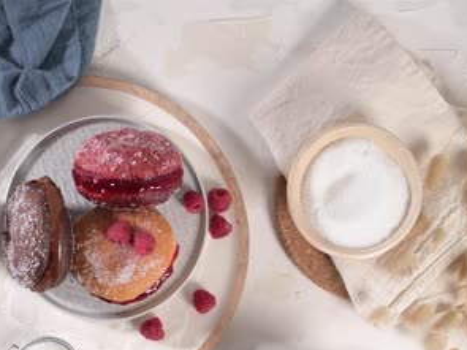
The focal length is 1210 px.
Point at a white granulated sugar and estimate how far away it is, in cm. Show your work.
Position in the image: (355, 194)
Opposite edges: (336, 143), (374, 244)
Size in the image = sqrt((374 - 336)^2 + (244 - 143)^2) = 108 px
Actual size ≈ 9.1 cm
Depth = focal length * actual size / size in the image = 1210 * 9.1 / 108 = 102.0 cm
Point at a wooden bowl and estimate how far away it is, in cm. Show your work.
Position in the image: (390, 151)
Opposite edges: (290, 211), (415, 163)
Size in the image = sqrt((415 - 290)^2 + (211 - 163)^2) = 134 px
Actual size ≈ 11.3 cm
Depth = focal length * actual size / size in the image = 1210 * 11.3 / 134 = 102.0 cm
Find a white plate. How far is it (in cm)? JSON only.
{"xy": [27, 315], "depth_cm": 105.2}
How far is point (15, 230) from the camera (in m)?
0.986
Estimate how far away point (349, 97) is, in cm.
105.0
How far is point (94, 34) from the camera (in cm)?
104.9
